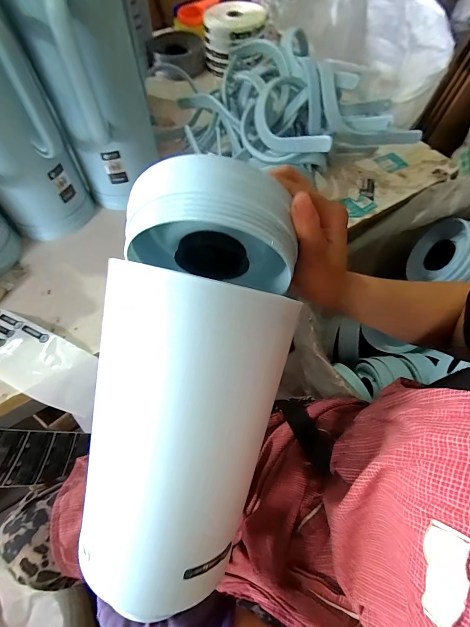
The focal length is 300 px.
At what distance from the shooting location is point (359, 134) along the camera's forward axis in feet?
2.01

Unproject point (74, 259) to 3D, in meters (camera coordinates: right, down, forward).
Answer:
(-0.297, -0.084, 0.558)

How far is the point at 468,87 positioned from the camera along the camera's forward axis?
1.32 m

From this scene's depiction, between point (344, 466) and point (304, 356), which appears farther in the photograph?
point (304, 356)

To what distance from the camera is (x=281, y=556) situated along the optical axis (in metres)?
0.32

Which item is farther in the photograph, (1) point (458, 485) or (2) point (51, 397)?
(2) point (51, 397)

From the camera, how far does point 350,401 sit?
429 millimetres

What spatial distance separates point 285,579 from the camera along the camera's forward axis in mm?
303

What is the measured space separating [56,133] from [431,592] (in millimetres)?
676

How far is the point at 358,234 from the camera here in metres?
0.64

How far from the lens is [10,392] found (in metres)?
0.41

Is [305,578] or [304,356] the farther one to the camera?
[304,356]

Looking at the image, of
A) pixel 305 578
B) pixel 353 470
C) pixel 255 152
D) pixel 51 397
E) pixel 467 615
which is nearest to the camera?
pixel 467 615

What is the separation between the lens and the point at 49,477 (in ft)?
1.59

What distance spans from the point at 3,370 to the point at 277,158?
22.46 inches

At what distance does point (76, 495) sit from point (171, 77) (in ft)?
3.27

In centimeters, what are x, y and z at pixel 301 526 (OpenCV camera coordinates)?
(8.3, 27.0, 32.4)

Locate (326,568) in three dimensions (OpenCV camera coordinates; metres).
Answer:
(0.107, 0.303, 0.298)

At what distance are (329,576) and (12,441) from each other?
0.50m

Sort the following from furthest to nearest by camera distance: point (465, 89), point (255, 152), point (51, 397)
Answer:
1. point (465, 89)
2. point (255, 152)
3. point (51, 397)

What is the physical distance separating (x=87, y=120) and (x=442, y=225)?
71.0 cm

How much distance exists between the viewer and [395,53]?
890 millimetres

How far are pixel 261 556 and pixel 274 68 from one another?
0.85 metres
